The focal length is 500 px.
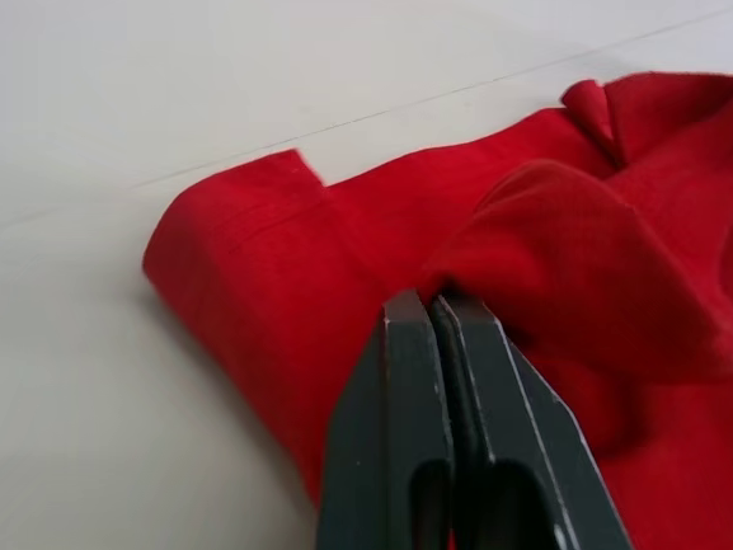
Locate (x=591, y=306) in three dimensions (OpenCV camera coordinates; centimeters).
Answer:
(3.8, 0.5, 8.3)

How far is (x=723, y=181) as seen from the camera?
0.477ft

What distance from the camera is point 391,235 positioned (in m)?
0.141

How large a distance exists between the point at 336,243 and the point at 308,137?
0.195ft

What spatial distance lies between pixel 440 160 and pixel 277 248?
7.7 cm

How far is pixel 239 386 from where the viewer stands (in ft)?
0.355

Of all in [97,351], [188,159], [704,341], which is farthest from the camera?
[188,159]

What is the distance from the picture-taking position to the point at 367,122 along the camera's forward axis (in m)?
0.190

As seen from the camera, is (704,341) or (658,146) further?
(658,146)

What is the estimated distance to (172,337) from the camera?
11.5 cm

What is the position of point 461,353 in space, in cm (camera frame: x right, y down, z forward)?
(1.3, 1.1, 6.8)

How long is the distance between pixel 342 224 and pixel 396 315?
0.068 meters

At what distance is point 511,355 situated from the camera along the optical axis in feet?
0.222

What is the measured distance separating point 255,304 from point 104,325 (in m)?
0.037

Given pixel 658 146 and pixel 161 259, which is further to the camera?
pixel 658 146

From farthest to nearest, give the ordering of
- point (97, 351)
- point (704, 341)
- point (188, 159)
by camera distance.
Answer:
1. point (188, 159)
2. point (97, 351)
3. point (704, 341)

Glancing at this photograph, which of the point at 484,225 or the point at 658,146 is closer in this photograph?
the point at 484,225

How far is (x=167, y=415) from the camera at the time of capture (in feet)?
0.347

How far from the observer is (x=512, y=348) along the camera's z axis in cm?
6.9

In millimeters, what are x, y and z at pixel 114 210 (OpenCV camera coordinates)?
(-68, -17, 134)

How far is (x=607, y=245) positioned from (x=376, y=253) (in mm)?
63

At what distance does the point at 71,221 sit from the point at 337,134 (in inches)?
3.57

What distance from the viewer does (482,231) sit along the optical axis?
91 millimetres
